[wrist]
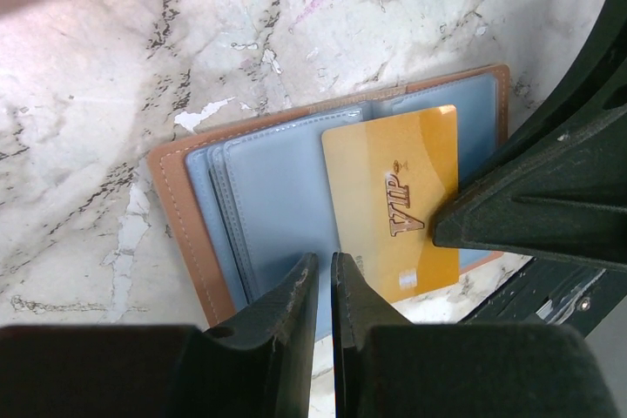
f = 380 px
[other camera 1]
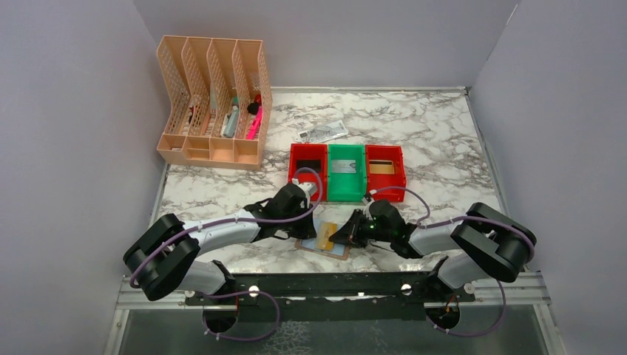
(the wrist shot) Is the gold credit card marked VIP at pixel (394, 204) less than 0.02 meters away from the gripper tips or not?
No.
